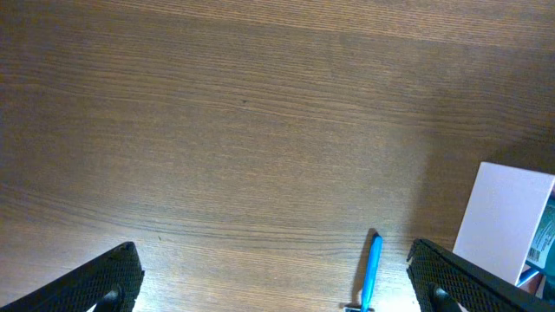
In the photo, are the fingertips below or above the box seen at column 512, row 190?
below
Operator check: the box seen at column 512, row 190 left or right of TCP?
right
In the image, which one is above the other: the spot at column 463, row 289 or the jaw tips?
the jaw tips
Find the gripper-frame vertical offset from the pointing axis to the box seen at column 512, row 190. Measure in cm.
8.0 centimetres down
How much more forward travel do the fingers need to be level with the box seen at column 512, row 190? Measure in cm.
~16.5 centimetres
